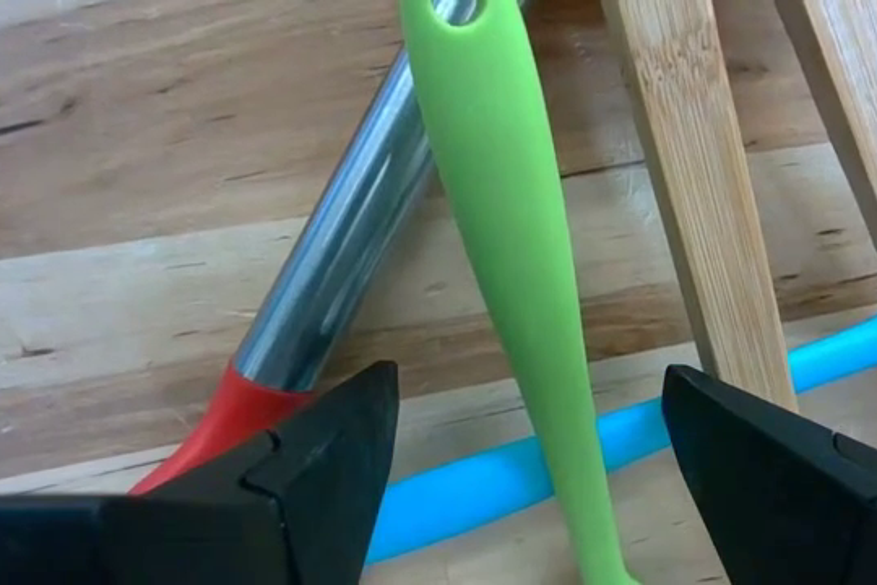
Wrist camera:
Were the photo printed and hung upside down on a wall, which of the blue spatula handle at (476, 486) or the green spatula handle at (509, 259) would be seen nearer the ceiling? the blue spatula handle
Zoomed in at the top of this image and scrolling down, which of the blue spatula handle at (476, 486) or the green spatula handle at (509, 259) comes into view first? the green spatula handle
